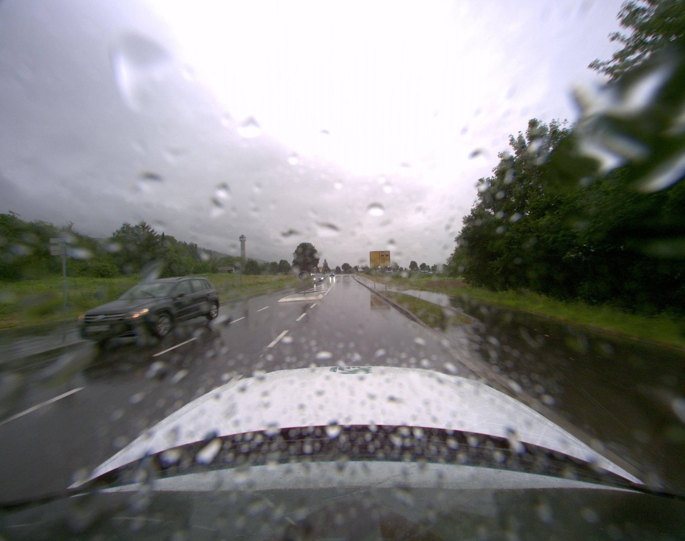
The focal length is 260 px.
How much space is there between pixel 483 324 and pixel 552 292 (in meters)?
16.1

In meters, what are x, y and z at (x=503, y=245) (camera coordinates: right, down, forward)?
(10.31, -1.55, 16.96)

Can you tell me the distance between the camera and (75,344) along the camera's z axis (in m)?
7.03

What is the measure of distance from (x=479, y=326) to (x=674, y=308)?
477 inches

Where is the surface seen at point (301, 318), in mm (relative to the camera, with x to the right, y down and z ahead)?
(-1566, 1688, 8872)

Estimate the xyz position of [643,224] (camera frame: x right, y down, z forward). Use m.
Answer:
(10.40, -1.52, 8.99)

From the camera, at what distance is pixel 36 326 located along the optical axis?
963 cm

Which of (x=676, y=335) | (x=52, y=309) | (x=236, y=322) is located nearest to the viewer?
(x=676, y=335)

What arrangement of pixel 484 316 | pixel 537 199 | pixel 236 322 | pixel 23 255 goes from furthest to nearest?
pixel 23 255 > pixel 537 199 > pixel 236 322 > pixel 484 316

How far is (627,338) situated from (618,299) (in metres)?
11.1

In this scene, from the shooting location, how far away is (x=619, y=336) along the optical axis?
19.6ft

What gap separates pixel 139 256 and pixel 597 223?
9301 cm

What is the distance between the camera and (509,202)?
18.2m

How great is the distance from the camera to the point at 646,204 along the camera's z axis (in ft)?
26.1

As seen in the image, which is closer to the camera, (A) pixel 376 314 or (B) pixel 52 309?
(B) pixel 52 309

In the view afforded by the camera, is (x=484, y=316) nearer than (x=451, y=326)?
No

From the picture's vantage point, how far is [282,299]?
48.5ft

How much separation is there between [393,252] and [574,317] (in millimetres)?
38282

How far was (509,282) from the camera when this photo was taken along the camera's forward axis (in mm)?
23701

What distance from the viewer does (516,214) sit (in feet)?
59.4

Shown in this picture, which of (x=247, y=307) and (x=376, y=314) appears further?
(x=376, y=314)

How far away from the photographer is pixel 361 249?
1811 inches

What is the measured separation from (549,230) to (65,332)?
2374cm
